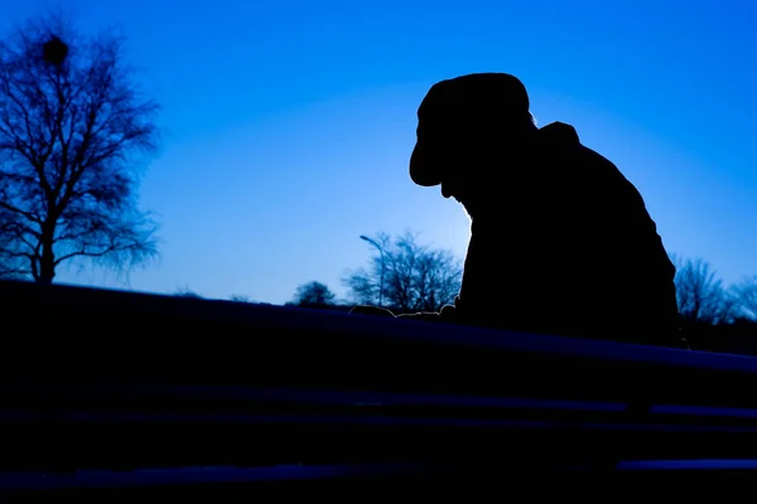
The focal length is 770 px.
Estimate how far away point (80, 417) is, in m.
1.101
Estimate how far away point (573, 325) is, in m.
1.603
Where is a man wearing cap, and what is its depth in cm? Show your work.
Pixel: (540, 222)
Opposite edges: (429, 91), (671, 345)
Size in pixels = √((671 − 429)² + (345 − 91)²) = 351 px
Physical size ≈ 76.8 cm
Distance = focal length × physical size ÷ size in pixels = 770 × 76.8 ÷ 351 = 168.5 cm
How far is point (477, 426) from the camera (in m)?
1.266
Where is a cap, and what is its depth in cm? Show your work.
Pixel: (462, 112)
Opposite edges: (410, 155), (514, 76)
Size in pixels = √((514 − 410)² + (155 − 76)²) = 131 px
Physical size ≈ 31.0 cm
Distance = focal length × physical size ÷ size in pixels = 770 × 31.0 ÷ 131 = 182.2 cm
